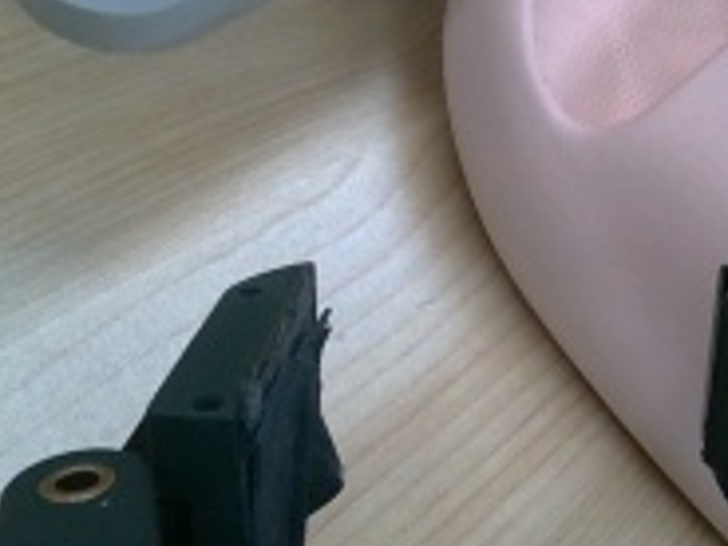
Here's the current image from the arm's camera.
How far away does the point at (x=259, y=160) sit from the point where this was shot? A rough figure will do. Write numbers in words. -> Eighteen centimetres.
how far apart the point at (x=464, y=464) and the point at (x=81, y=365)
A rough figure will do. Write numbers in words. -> Eight centimetres.
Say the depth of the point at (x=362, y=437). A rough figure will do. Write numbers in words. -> Seventeen centimetres.
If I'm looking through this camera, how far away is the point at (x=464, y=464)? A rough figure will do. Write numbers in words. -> Seventeen centimetres.
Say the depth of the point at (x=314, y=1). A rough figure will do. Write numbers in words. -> Twenty centimetres.
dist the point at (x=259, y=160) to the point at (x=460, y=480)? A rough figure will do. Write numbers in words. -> Eight centimetres.
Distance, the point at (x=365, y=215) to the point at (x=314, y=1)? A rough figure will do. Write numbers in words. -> Five centimetres.
